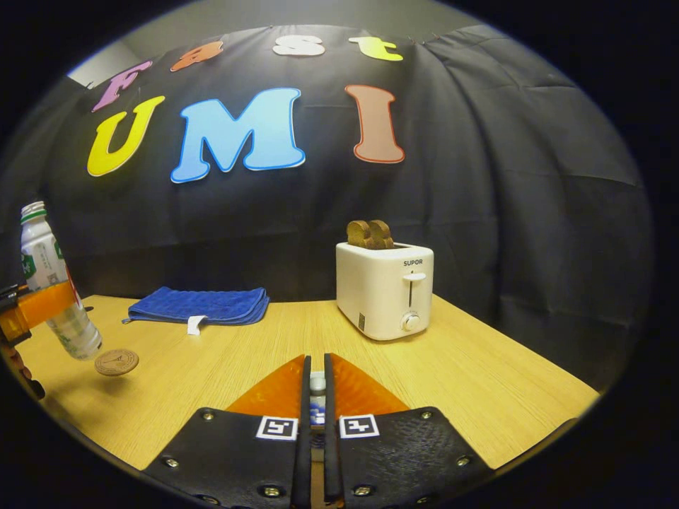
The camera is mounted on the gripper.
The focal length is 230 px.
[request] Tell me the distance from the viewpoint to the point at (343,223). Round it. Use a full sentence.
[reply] Seen from the camera, the point at (343,223) lies at a depth of 56 cm.
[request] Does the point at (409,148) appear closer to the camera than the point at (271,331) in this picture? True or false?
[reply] False.
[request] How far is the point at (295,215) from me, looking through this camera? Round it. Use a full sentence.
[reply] The estimated depth of the point at (295,215) from the camera is 53 cm.
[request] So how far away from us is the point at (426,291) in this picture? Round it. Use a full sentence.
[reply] Seen from the camera, the point at (426,291) lies at a depth of 34 cm.
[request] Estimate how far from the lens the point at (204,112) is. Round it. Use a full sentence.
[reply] The camera sees the point at (204,112) at a depth of 43 cm.
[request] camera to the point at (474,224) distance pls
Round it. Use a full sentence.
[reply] The z-distance from the camera to the point at (474,224) is 52 cm.
